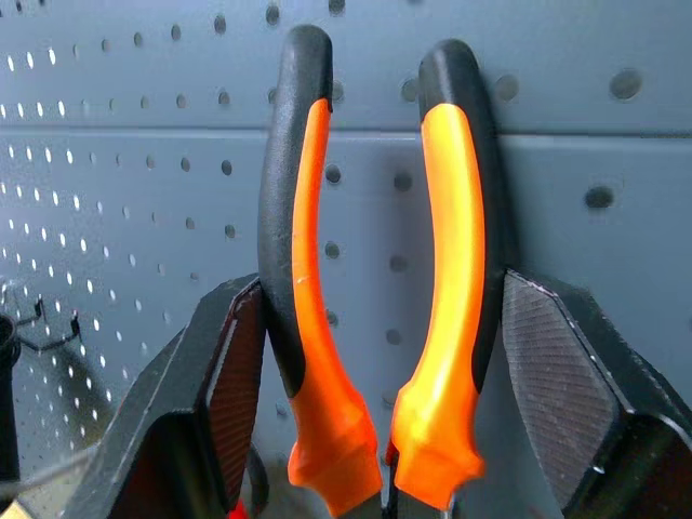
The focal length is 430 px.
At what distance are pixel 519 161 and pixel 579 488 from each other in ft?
0.248

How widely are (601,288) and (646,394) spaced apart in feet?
0.185

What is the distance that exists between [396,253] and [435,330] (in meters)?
0.046

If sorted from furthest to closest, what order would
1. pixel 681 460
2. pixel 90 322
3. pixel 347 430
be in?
1. pixel 90 322
2. pixel 347 430
3. pixel 681 460

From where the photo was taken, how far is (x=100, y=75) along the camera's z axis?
0.616 feet

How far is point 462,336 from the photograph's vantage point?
0.086 metres

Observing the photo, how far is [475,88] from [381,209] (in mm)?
47

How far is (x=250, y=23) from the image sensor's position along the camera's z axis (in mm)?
141

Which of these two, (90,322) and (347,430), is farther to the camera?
(90,322)

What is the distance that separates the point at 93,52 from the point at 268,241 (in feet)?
0.535

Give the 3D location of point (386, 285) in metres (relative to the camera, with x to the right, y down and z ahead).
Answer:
(0.016, 0.009, 0.137)

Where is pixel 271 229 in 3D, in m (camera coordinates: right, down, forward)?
(-0.013, -0.005, 0.084)

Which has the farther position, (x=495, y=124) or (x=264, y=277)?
(x=495, y=124)

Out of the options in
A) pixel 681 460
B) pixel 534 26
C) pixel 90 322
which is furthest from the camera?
pixel 90 322

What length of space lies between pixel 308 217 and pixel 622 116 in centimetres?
7.7

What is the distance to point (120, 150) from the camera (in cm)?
19.0

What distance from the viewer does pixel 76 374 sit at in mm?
266

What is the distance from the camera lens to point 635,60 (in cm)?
9.5

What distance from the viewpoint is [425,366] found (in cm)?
8.8

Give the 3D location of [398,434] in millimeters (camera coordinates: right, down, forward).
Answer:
(12, 35, 86)

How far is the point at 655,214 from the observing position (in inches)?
3.95

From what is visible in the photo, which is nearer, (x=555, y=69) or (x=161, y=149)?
(x=555, y=69)

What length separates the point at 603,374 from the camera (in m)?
0.062
